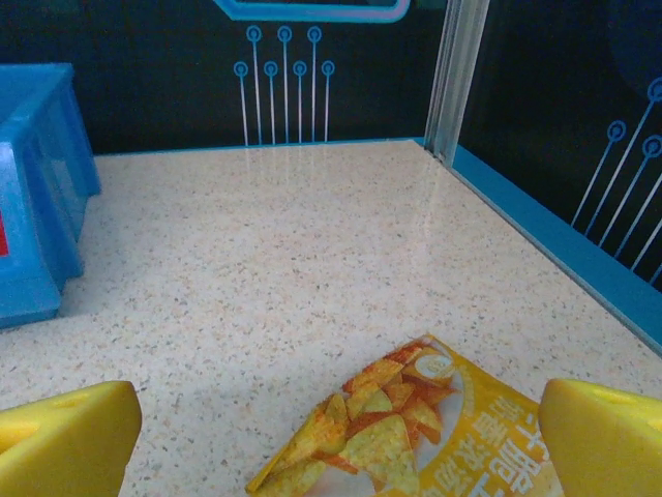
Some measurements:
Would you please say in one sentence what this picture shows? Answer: The picture shows a gripper's view of a yellow bag of chips on a speckled surface, with part of a blue bin to the left and dark, circuit-patterned panels around it.
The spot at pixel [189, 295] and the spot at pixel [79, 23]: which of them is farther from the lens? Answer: the spot at pixel [79, 23]
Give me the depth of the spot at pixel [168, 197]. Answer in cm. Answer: about 40.0 cm
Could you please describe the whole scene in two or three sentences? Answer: A yellow snack bag with pictures of triangular chips and Chinese writing lies on a pale speckled surface, between two yellow gripper fingers. Part of a blue plastic bin is at the left edge. Dark panels with blue trim and circuit-like lines enclose the back and right side.
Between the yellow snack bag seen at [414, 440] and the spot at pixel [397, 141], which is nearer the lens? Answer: the yellow snack bag seen at [414, 440]
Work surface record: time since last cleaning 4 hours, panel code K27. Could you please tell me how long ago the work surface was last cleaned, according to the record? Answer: 4 hours ago
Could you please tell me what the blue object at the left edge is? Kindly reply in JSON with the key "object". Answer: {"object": "plastic bin"}
